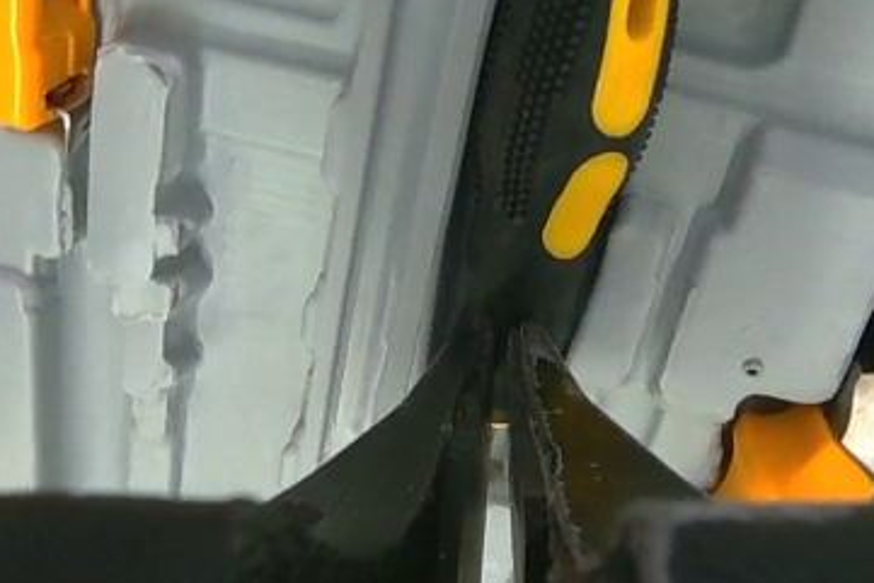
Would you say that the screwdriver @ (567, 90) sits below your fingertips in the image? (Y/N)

N.

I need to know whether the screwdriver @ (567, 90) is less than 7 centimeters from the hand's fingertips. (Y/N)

Y.

